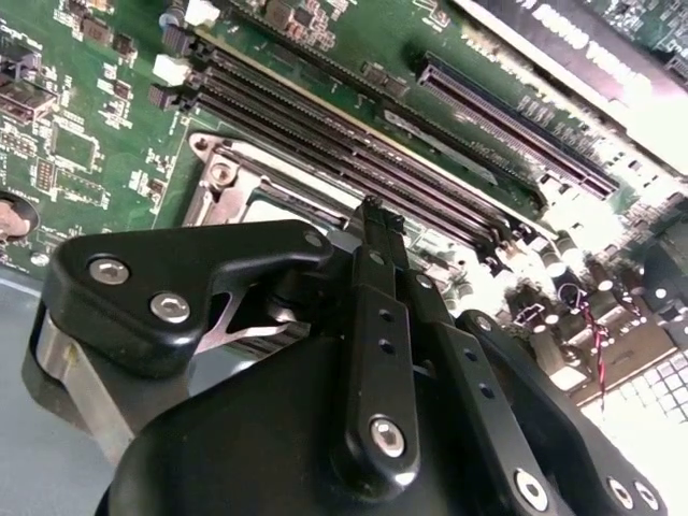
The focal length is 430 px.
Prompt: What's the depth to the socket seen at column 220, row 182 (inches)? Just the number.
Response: 6.8

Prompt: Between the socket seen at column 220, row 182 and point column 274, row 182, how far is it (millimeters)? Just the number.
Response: 22

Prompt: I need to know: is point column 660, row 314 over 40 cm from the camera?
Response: no

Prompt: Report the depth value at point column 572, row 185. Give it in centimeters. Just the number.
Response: 16.9

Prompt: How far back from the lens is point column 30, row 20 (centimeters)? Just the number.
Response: 14.3

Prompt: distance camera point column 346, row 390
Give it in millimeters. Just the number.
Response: 69

